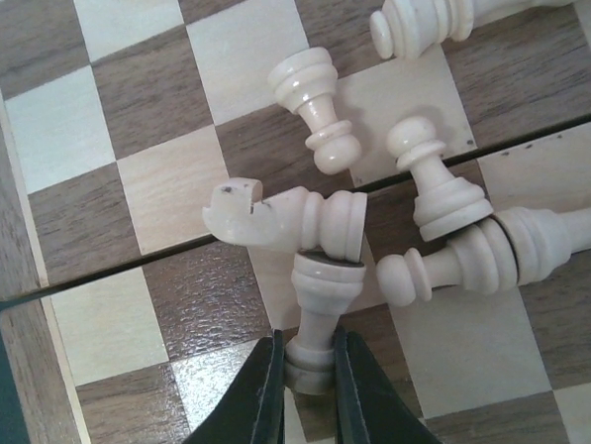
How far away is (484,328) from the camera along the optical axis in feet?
0.304

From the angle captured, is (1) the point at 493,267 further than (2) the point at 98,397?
No

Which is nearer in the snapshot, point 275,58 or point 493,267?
point 493,267

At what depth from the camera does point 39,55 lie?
0.376 ft

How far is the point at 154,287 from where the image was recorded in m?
0.107

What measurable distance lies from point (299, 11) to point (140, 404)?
0.116 meters

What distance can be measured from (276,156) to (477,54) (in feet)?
0.181

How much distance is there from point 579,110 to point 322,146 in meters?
0.061

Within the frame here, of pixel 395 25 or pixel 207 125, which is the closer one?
pixel 395 25

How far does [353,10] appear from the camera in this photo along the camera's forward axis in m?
0.099

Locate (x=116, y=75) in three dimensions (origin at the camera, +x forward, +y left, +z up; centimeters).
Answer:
(11.0, 5.1, 4.2)

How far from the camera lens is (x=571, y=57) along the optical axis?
0.293ft

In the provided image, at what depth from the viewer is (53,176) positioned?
0.371ft

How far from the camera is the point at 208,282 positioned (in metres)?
0.104

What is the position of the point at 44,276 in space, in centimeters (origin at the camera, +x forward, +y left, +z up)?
(11.3, 7.4, -1.6)

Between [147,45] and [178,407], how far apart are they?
101mm

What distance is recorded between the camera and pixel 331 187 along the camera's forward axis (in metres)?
0.099

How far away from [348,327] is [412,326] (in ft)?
0.051

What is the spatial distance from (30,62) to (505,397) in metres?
0.160

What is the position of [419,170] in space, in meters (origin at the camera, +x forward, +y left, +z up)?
(0.087, -0.028, 0.012)

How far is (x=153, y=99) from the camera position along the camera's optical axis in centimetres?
10.8
